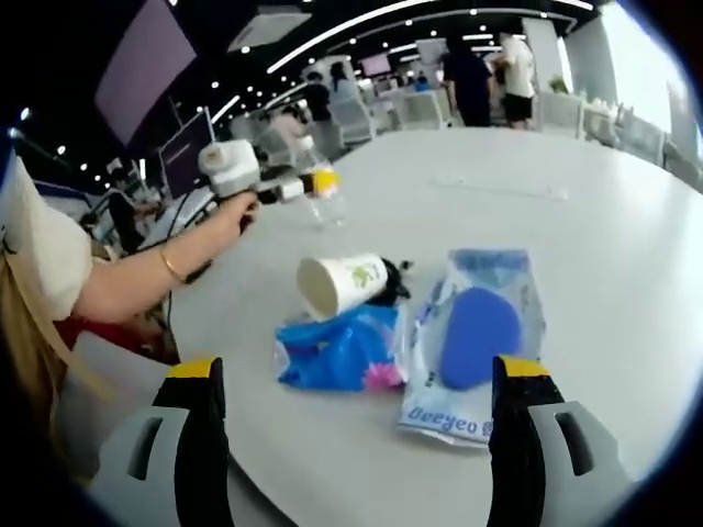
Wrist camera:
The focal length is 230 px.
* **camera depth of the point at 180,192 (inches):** 24.9
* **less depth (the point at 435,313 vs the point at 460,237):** point at 435,313
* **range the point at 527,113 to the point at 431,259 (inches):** 94.0
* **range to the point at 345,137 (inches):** 91.9
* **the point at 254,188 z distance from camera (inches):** 11.0
